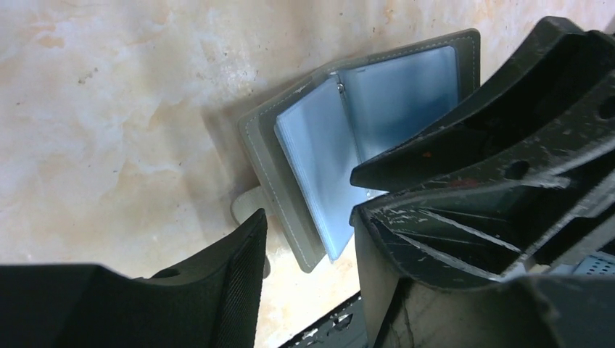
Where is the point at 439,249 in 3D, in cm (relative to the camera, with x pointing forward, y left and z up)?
(16.0, -6.5, -3.8)

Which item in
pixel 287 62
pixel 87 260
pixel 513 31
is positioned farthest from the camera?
pixel 513 31

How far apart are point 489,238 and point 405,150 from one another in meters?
0.059

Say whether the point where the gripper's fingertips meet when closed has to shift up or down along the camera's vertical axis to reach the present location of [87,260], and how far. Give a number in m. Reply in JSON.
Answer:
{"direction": "down", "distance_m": 0.020}

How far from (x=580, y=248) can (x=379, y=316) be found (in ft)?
0.337

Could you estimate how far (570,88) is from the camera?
131mm

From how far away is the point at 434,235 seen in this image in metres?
0.159

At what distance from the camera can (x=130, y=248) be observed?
15.1 cm

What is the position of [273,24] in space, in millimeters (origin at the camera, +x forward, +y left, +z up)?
(164, 20, 79)

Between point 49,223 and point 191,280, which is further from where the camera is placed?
point 49,223

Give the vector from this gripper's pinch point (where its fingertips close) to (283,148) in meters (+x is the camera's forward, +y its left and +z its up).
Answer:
(0.003, 0.014, 0.031)

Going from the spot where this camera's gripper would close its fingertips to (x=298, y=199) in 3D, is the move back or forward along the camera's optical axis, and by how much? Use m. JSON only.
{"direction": "forward", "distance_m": 0.020}

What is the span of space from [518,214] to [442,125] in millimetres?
55

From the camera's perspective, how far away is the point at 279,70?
0.172 m

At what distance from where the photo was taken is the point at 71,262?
0.454 feet

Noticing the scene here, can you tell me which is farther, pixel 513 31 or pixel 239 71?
pixel 513 31

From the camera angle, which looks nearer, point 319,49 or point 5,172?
point 5,172

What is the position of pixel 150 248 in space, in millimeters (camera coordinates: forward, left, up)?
(157, 82, -37)

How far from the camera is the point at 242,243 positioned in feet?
0.322

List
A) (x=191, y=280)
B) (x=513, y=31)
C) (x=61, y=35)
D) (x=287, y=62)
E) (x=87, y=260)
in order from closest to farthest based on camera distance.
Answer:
(x=191, y=280) < (x=61, y=35) < (x=87, y=260) < (x=287, y=62) < (x=513, y=31)

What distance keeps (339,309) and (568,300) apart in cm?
24.4

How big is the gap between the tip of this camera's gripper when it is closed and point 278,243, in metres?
0.063

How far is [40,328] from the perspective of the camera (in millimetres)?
30

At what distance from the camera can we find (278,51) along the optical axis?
0.169 metres

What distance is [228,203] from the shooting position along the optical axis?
17.5 centimetres

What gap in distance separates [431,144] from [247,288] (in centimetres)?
11.7

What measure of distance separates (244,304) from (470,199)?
106mm
